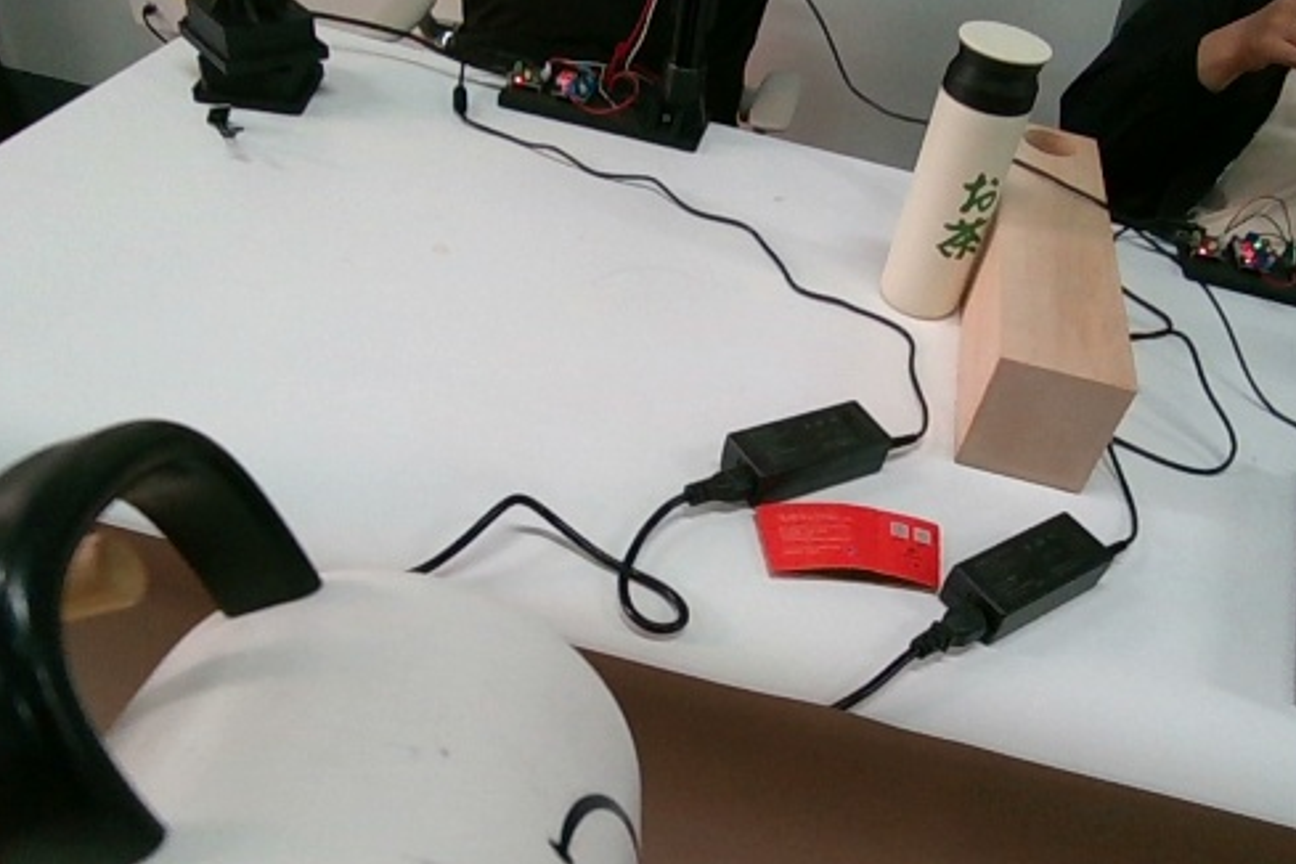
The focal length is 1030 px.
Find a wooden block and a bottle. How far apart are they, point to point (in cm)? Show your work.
Wooden block: pixel (1045, 332), depth ≈ 69.8 cm
Bottle: pixel (987, 99), depth ≈ 73.0 cm
Difference in the image plane ≈ 17.8 cm
Depth difference = 73.0 - 69.8 = 3.2 cm
Total distance = sqrt(difference in the image plane^2 + depth difference^2) = sqrt(17.8^2 + 3.2^2) = 18.1 cm
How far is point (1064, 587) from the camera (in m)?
0.628
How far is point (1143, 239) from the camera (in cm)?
102.6
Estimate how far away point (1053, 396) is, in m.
0.680
